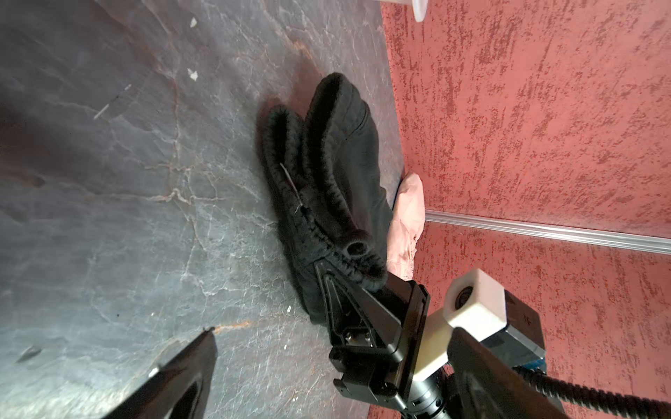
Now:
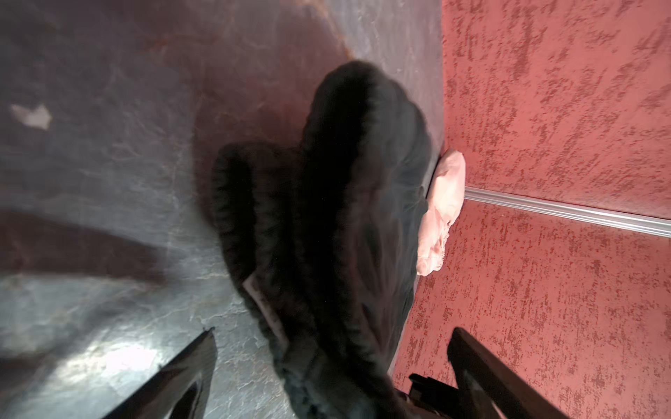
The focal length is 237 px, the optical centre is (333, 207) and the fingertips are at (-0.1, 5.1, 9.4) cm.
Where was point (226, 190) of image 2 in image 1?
[272, 138]
